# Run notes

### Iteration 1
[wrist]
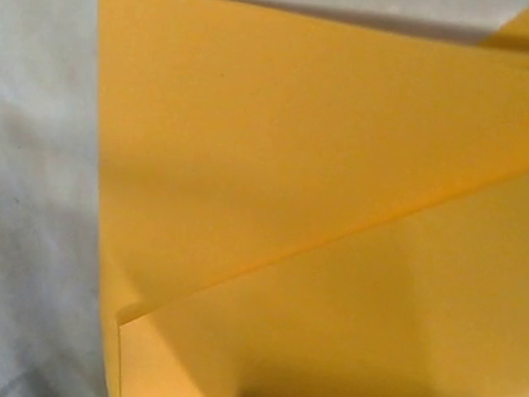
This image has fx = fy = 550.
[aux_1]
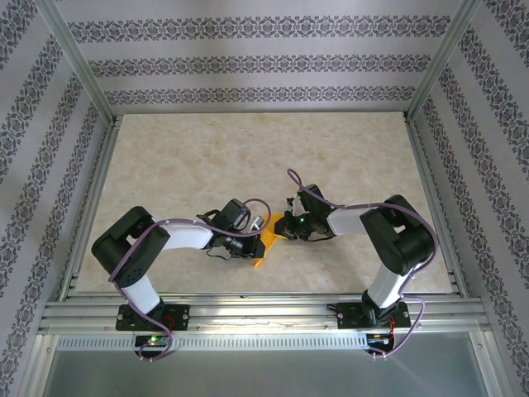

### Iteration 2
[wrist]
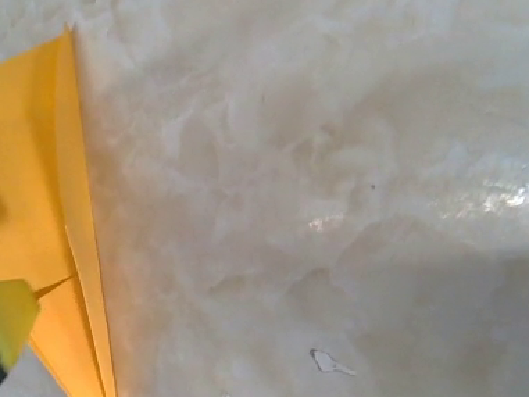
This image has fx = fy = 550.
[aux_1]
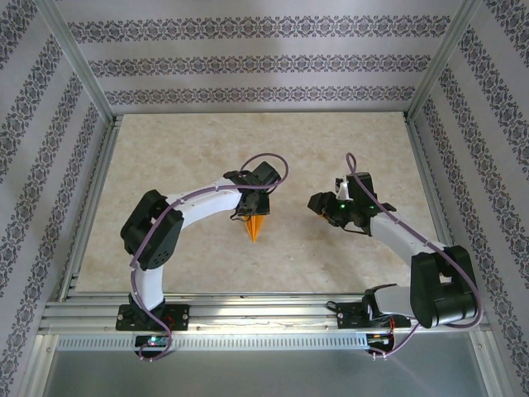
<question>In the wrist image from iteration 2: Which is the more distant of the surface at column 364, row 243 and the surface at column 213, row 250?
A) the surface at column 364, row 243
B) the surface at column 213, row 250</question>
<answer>B)</answer>
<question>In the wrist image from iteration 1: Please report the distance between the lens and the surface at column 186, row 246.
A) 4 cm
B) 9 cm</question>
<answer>B)</answer>
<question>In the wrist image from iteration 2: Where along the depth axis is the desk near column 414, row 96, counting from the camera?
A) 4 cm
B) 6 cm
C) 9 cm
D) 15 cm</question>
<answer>D)</answer>
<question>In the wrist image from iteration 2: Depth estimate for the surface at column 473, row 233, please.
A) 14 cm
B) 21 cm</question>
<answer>A)</answer>
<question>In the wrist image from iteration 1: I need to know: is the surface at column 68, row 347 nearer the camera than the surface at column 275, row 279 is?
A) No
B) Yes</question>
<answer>A)</answer>
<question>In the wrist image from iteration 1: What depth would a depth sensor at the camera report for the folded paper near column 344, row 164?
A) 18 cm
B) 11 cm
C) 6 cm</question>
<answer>C)</answer>
